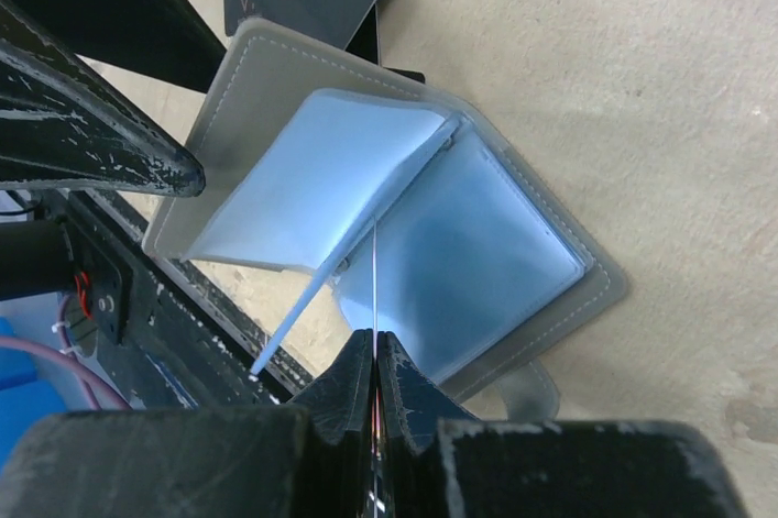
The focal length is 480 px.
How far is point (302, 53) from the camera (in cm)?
12.3
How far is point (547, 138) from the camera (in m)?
0.15
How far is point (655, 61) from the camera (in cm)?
12.9
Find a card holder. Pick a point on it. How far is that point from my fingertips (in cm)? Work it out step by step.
Where the fingertips would meet: pixel (376, 345), depth ~ 14.8 cm
Card holder: pixel (475, 315), depth ~ 16.5 cm
Forward = object depth - fingertip depth = 16.5 - 14.8 = 1.7 cm
Right of the fingertips ~ 3.4 cm
Down from the fingertips ~ -0.7 cm
Distance = sqrt(forward**2 + right**2 + down**2) = sqrt(1.7**2 + 3.4**2 + (-0.7)**2) = 3.9 cm
